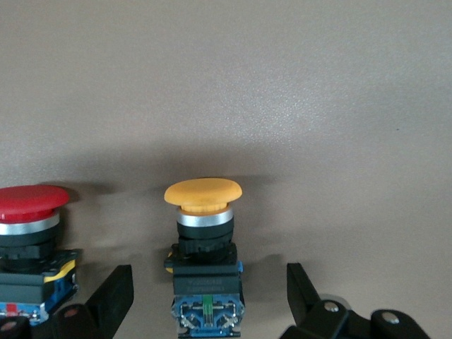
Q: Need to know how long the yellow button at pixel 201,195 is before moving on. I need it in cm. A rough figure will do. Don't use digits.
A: four centimetres
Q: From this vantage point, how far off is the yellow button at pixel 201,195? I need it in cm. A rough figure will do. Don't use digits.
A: fourteen centimetres
